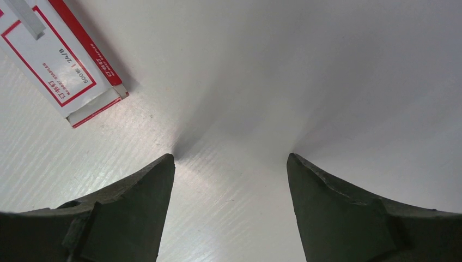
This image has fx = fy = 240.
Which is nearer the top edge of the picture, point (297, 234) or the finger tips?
The finger tips.
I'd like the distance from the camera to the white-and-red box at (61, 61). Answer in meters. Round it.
0.12 meters.
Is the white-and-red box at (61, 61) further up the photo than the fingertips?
Yes.
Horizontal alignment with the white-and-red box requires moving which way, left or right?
Left.
